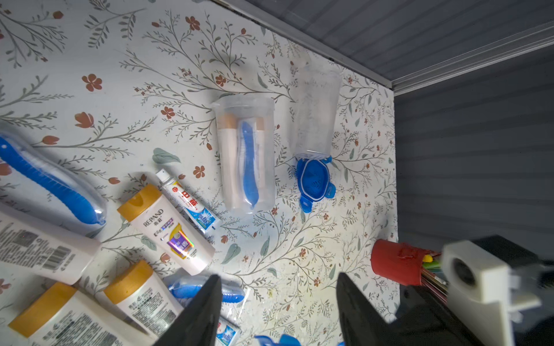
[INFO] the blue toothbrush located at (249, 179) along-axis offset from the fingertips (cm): 16.4
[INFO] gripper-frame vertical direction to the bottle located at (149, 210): down
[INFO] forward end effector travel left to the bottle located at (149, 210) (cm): 11.2
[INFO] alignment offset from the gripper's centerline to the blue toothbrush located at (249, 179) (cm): 3.5 to the left, 3.6 down
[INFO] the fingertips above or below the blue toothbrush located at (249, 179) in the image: below
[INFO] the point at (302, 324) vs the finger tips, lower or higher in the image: lower
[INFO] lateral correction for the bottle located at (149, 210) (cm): 14.1 to the left
